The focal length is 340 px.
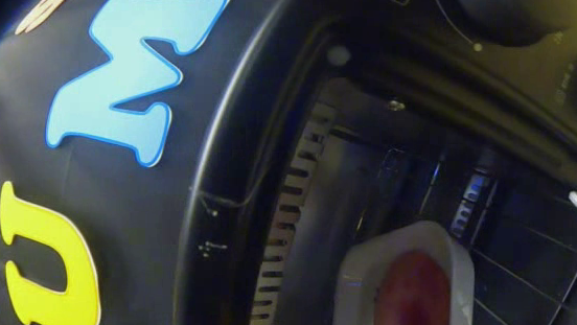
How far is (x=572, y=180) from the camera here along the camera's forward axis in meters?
0.092

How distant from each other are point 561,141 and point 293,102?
8.7 cm

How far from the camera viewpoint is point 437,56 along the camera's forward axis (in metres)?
0.076

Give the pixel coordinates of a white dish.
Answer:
[362,320]

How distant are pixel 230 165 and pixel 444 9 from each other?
67mm

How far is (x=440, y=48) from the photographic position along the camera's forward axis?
0.244 ft

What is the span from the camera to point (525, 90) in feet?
0.257

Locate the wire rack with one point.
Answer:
[534, 320]

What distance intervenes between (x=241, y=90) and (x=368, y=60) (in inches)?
1.21

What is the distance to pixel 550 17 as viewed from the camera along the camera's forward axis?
0.065 metres

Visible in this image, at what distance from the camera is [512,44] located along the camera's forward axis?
74mm

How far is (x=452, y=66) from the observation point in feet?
0.252

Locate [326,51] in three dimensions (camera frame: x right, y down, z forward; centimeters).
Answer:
(0.6, -3.0, 7.7)

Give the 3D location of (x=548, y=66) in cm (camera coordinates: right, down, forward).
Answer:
(7.2, -4.0, 7.8)

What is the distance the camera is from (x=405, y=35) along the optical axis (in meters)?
0.073

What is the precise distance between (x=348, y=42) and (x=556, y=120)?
2.75 inches

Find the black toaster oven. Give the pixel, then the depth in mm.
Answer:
[346,48], 78 mm
